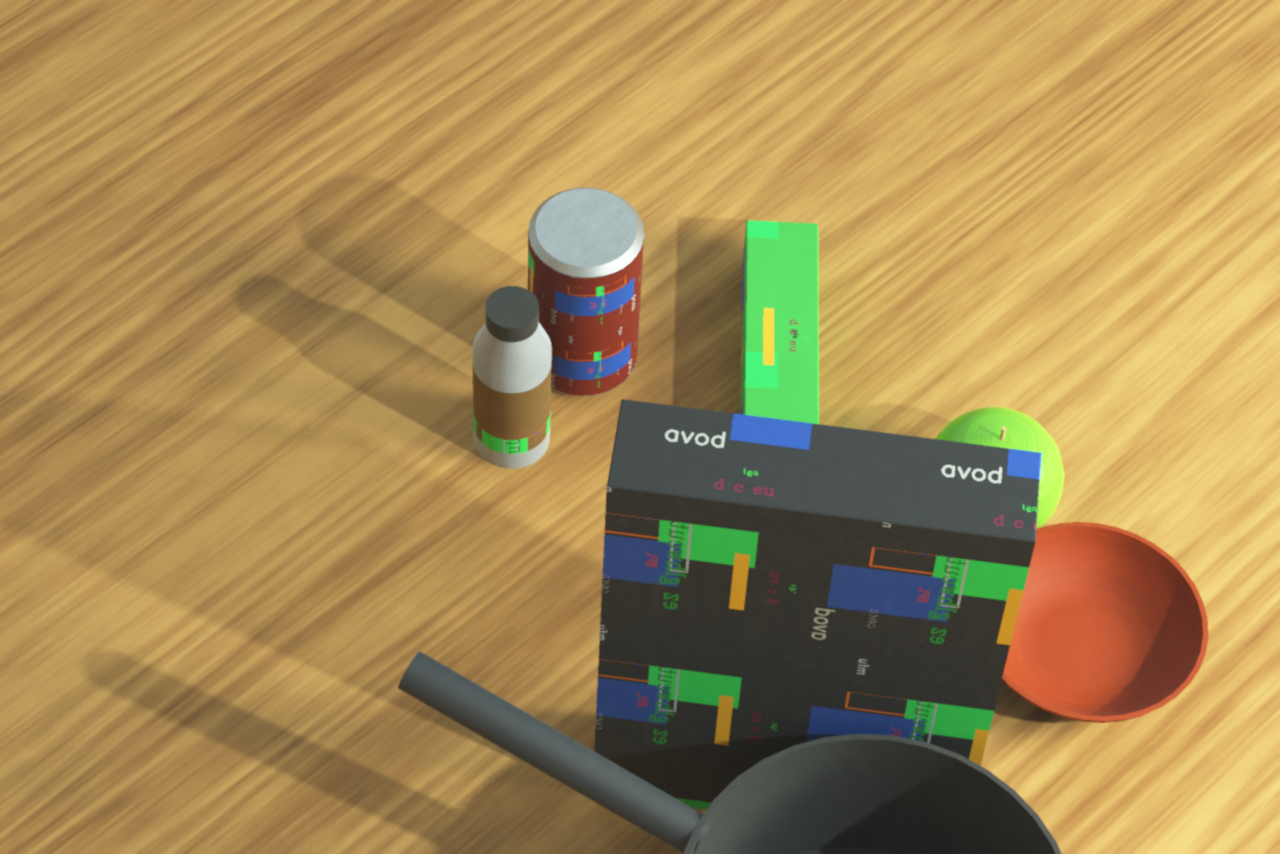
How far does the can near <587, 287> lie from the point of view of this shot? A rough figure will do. Approx. 6 feet.
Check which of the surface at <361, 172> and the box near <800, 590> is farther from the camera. The surface at <361, 172>.
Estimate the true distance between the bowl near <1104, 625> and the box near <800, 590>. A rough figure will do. Approx. 1 foot.
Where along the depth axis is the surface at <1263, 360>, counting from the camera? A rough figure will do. Approx. 6 feet.
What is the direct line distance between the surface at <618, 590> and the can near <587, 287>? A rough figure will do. Approx. 1 foot.
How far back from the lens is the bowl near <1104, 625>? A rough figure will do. Approx. 6 feet.
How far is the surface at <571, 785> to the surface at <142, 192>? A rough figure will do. Approx. 2 feet.
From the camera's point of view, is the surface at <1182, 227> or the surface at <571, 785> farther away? The surface at <1182, 227>.
